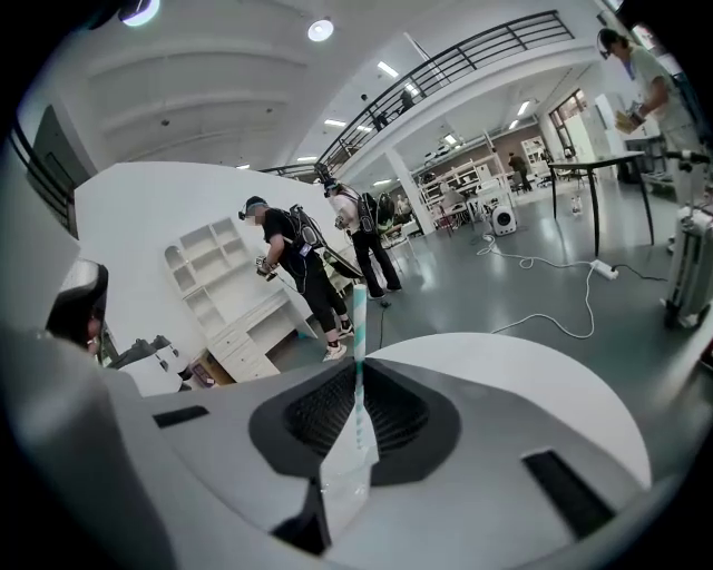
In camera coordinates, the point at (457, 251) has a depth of 2.44 m.
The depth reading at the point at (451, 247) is 2.68 m.
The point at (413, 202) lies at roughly 3.93 m from the camera.
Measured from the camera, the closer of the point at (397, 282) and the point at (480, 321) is the point at (480, 321).
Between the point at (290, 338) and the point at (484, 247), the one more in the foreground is the point at (484, 247).
